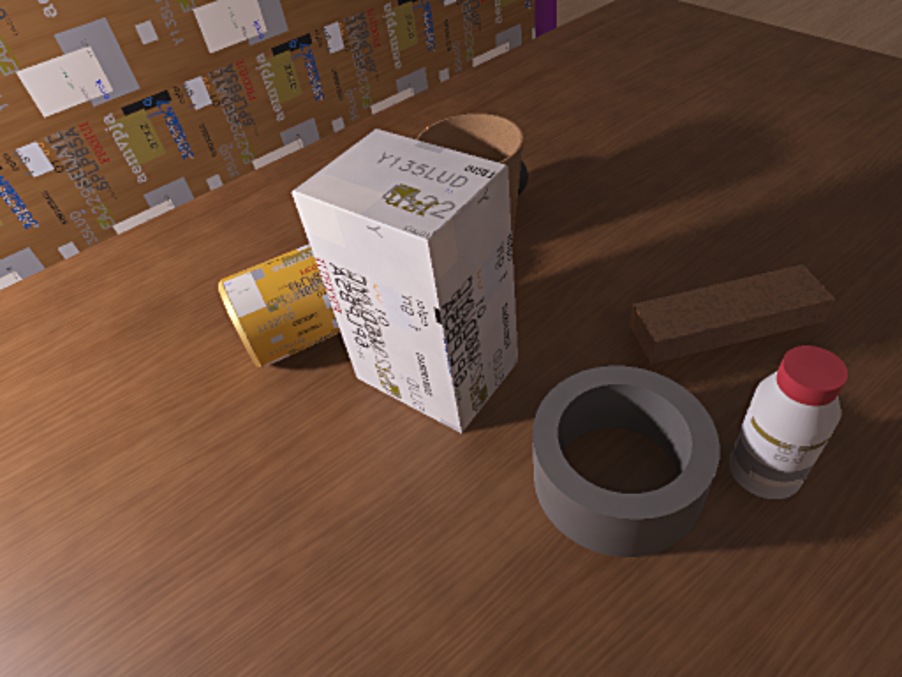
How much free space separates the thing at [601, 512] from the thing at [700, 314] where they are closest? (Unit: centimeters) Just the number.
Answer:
4.7
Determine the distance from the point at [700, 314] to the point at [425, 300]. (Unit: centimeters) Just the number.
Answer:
22.0
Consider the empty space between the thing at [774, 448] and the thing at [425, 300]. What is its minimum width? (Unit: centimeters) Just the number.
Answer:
15.8
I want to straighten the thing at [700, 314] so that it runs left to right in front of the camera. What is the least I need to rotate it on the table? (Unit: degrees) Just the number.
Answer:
12
